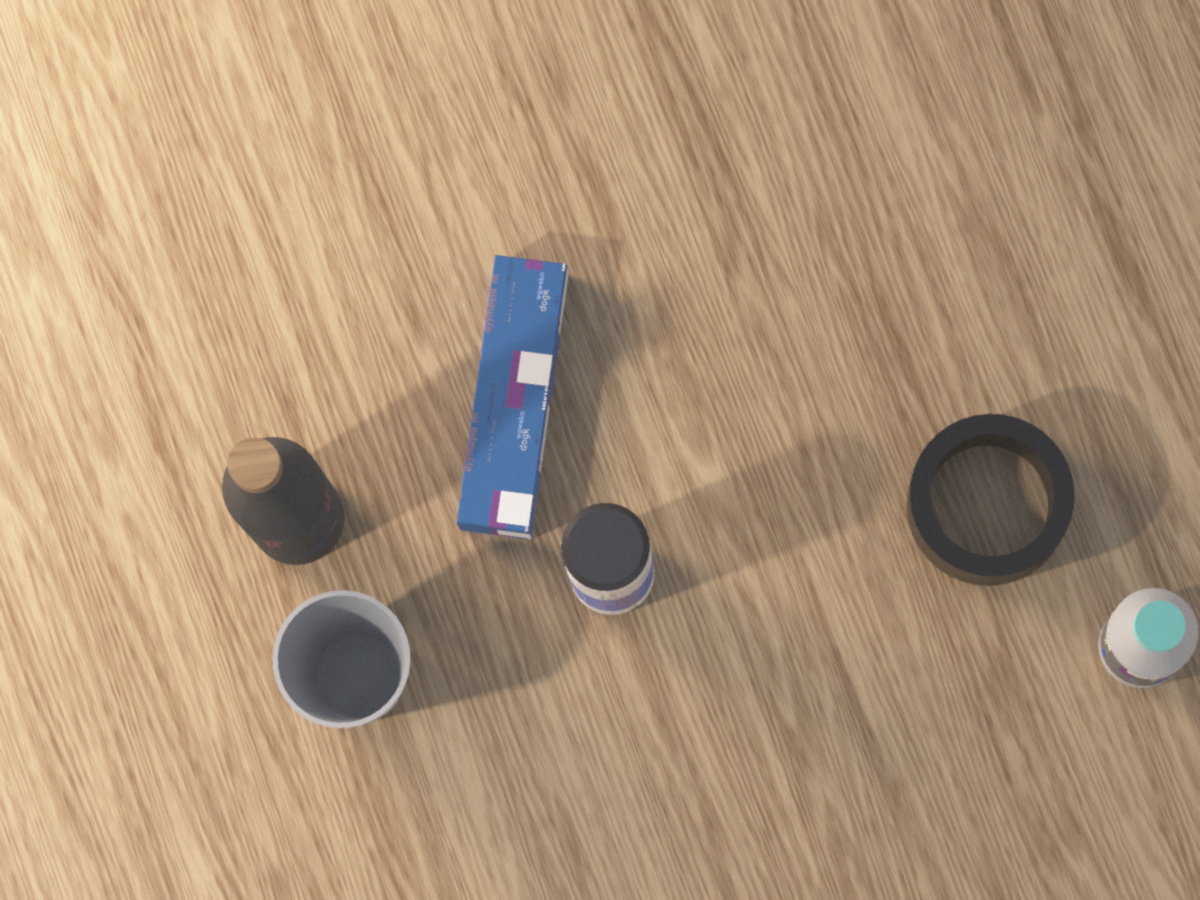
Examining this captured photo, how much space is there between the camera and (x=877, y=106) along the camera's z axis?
2563 mm

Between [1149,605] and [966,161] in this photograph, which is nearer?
[1149,605]

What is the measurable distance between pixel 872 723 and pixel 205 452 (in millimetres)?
453

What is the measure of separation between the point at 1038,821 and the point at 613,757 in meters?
0.27

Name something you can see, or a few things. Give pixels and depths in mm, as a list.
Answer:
- box (513, 397): 2504 mm

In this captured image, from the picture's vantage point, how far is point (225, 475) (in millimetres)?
2395

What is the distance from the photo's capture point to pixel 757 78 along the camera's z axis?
2.57 m

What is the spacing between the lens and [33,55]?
258.7cm

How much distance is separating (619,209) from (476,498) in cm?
21.3

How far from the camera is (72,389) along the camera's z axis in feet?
8.38

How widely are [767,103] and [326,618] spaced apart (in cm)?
43.7

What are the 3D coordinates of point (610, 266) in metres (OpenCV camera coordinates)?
(0.007, -0.116, 2.553)

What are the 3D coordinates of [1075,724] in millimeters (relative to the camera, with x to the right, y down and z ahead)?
(295, 170, 2499)

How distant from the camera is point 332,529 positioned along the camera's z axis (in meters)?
2.49

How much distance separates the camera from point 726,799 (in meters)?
2.50

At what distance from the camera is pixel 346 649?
8.258 feet
